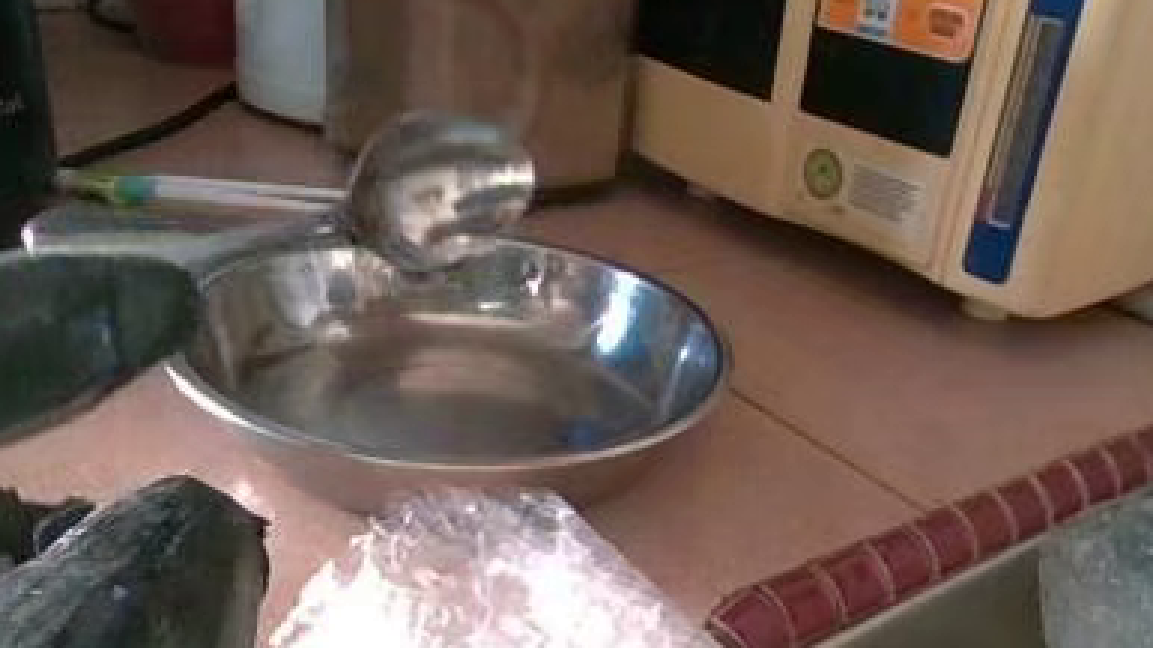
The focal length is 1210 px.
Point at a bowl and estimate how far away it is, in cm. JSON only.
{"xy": [536, 362], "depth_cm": 38.8}
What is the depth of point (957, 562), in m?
0.350
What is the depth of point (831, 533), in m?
0.344
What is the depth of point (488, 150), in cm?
34.5
